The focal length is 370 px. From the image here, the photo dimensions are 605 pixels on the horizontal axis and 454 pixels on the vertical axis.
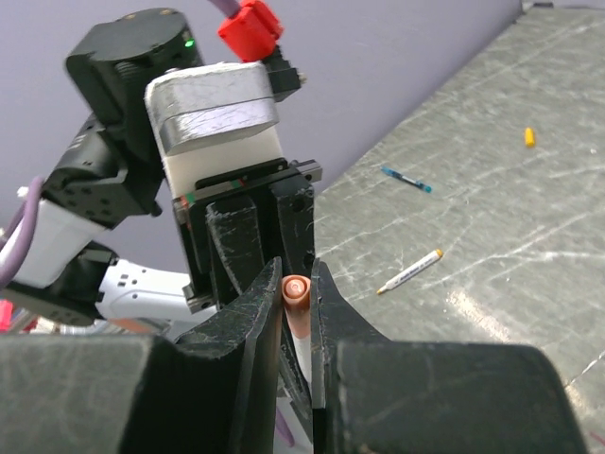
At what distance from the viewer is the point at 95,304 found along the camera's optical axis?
0.433m

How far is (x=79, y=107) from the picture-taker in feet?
1.753

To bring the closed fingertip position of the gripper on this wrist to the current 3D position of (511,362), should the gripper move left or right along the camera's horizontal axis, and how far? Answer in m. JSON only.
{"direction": "right", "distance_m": 0.023}

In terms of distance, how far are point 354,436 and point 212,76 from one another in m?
0.128

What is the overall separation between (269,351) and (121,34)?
189 millimetres

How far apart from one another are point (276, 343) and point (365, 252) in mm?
518

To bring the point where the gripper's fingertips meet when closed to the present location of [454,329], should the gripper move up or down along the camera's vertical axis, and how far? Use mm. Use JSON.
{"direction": "down", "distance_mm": 117}

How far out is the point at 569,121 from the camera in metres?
0.569

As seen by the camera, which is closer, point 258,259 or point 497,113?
point 258,259

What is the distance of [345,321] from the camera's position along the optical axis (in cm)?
8.6

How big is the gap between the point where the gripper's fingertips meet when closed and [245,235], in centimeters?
3.7

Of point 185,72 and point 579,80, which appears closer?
point 185,72

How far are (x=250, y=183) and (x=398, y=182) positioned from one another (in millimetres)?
530

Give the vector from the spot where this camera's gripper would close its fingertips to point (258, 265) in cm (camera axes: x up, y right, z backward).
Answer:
(-0.1, -2.0, -3.2)

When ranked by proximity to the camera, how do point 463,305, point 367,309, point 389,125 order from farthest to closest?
point 389,125 > point 367,309 > point 463,305

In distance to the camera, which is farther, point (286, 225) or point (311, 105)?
point (311, 105)

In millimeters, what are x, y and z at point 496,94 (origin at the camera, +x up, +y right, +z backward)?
(240, 342, -675)

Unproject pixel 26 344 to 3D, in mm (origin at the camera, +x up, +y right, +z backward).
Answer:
(-11, -26, -34)

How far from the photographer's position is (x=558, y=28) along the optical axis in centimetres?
69.3

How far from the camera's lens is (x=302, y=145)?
2.376 feet

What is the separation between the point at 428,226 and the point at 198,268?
463 mm

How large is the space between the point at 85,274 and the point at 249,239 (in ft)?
1.142

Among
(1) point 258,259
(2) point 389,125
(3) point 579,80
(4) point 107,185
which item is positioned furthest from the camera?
(2) point 389,125

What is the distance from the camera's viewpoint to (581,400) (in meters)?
0.381

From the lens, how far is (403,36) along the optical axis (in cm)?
70.4

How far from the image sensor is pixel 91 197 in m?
0.254

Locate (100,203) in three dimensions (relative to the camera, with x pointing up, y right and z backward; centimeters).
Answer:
(1.5, -14.7, -25.9)
